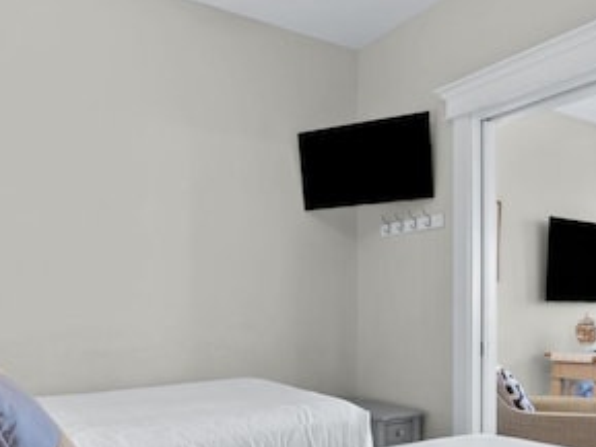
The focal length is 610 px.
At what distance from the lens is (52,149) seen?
2.99m

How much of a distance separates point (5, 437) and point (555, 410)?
12.6 ft

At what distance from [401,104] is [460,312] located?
1302 millimetres

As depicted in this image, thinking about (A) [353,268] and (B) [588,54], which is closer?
(B) [588,54]

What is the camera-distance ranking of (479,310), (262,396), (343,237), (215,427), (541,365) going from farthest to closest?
1. (541,365)
2. (343,237)
3. (479,310)
4. (262,396)
5. (215,427)

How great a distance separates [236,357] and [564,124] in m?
3.30

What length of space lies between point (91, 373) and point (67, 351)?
168 millimetres

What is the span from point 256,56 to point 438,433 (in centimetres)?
237

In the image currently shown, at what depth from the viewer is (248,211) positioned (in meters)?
3.54

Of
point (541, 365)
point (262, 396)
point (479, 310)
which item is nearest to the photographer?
point (262, 396)

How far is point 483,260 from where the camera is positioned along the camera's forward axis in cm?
320

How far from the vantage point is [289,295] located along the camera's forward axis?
3.62 m

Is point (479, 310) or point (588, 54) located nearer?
point (588, 54)

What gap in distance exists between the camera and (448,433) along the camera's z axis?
123 inches

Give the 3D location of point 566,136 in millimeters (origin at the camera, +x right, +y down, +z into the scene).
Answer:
(2102, -653, 5006)

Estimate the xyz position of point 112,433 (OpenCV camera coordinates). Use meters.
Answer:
(-0.62, 0.70, 1.94)

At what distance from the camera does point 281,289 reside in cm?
360

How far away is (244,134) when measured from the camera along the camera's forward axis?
360 cm

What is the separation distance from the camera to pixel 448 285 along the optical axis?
327cm

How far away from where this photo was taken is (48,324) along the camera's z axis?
285 centimetres

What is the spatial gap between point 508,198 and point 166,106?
2.63 m

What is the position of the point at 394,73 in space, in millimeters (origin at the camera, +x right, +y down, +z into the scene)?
(568, -868, 3786)

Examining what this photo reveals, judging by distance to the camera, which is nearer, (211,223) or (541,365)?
(211,223)
